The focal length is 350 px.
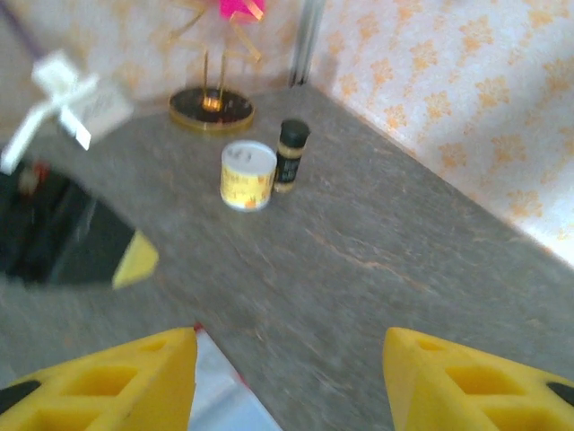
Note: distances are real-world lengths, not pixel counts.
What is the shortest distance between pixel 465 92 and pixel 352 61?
26.3cm

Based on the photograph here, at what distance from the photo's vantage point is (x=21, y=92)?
1.819 ft

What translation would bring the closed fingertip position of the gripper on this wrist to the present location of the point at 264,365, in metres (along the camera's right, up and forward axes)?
(-0.026, -0.116, 0.251)

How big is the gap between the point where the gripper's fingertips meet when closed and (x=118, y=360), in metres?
0.042

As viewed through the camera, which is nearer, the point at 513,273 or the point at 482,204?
the point at 513,273

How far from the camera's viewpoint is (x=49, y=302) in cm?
34.9

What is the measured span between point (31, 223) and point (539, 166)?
632 millimetres

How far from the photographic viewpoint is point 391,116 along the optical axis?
71.6 centimetres

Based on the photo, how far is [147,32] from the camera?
61.2cm

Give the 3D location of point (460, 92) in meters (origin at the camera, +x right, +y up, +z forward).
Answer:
(0.290, 0.206, 0.595)

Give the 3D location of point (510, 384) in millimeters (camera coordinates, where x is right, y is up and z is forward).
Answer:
(41, -32, 64)

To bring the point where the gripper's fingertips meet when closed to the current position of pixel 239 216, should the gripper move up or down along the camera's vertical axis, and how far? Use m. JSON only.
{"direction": "up", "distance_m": 0.029}

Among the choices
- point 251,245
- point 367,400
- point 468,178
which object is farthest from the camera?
point 468,178

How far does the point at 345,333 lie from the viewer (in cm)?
38.5

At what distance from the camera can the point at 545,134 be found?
51.6 cm

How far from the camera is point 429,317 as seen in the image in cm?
42.1

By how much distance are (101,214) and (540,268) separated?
1.919 feet

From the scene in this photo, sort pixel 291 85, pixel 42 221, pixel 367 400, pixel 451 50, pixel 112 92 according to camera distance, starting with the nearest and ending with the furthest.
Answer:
1. pixel 42 221
2. pixel 112 92
3. pixel 367 400
4. pixel 451 50
5. pixel 291 85

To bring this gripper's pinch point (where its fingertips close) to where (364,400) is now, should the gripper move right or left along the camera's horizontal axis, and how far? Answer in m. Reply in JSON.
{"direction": "right", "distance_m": 0.071}

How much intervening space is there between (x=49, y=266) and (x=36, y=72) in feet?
0.394

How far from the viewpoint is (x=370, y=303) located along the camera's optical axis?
16.49 inches

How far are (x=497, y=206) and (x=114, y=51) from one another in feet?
2.342

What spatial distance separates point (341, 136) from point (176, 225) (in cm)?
37.9

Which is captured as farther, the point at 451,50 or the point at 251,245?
the point at 451,50

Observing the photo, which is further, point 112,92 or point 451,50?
point 451,50

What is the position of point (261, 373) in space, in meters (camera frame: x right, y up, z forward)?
(-0.028, -0.156, 0.339)

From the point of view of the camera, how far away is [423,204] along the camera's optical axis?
578mm
